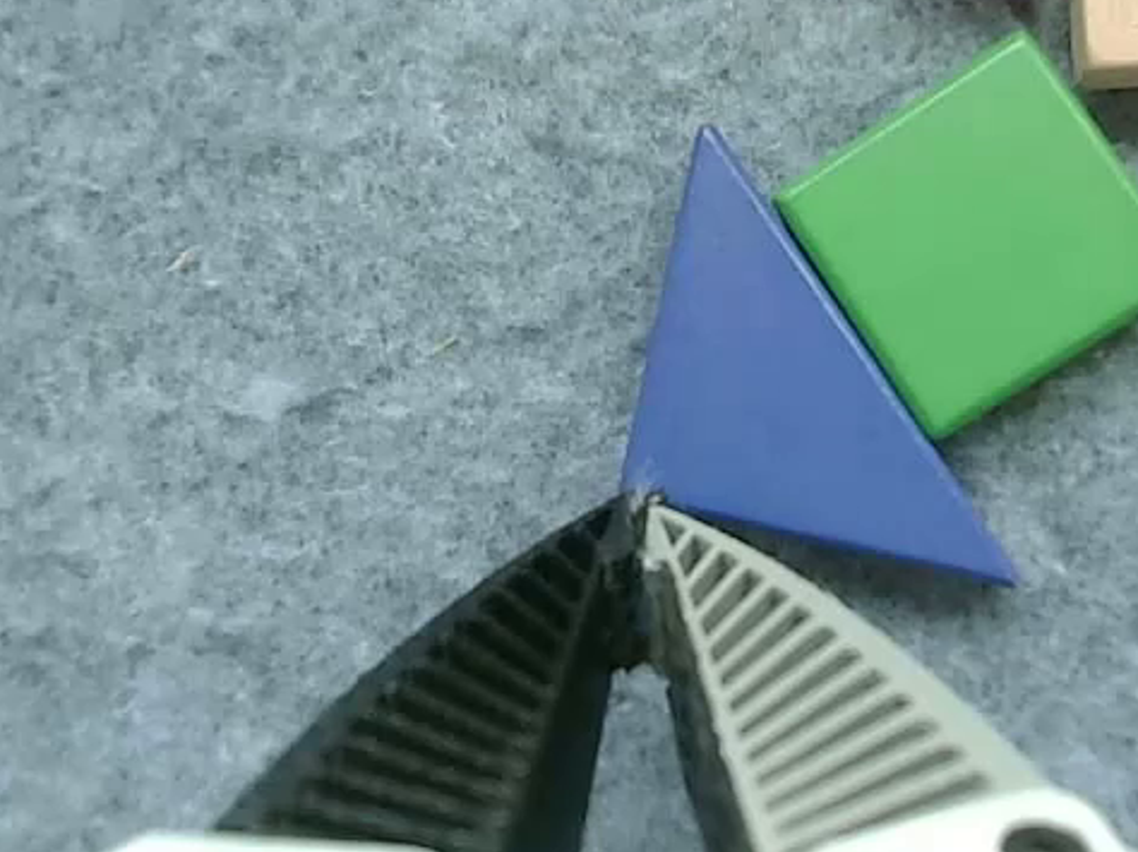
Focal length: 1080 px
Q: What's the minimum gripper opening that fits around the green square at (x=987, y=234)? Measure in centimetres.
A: 3.5
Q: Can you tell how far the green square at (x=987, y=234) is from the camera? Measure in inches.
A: 4.9
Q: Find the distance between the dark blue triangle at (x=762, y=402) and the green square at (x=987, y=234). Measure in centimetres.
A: 3.2
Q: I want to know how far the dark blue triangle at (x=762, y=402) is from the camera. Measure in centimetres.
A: 12.6
